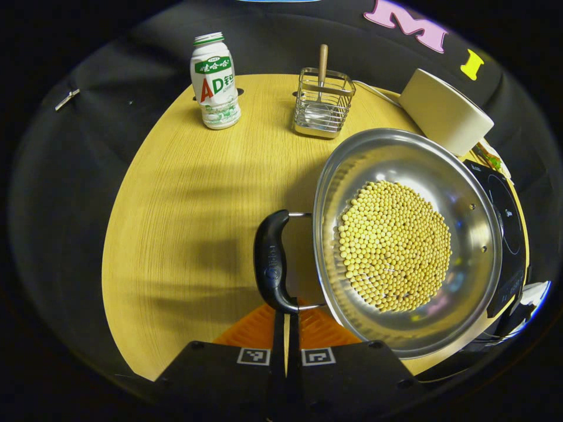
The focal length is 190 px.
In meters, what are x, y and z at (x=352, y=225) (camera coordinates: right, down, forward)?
(0.079, 0.018, 0.197)

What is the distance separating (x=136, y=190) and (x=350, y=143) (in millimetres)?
282

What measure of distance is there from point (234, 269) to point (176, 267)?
66mm

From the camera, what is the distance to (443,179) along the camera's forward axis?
7.52 inches

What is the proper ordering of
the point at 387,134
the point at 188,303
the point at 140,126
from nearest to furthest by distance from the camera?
the point at 188,303
the point at 387,134
the point at 140,126

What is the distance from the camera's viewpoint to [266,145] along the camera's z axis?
25.1cm

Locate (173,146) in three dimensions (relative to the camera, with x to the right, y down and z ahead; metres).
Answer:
(-0.171, -0.116, 0.244)

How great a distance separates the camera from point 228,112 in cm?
23.7

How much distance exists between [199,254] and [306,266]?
11.2 centimetres

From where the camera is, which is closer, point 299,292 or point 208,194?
point 299,292

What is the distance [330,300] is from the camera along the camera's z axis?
0.357 feet

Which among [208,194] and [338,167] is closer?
[338,167]

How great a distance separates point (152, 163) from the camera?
22.8cm

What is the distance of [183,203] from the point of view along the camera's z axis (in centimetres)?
20.5

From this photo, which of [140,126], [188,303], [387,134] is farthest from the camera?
[140,126]

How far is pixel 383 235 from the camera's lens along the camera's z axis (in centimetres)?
19.4

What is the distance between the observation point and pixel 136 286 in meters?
0.15

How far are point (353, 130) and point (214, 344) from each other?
35.6cm

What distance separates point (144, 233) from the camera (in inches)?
7.22

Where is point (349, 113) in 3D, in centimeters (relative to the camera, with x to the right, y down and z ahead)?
(13.4, -22.3, 31.1)

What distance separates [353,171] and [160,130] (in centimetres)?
33.4

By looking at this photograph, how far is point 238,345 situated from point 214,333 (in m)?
0.10
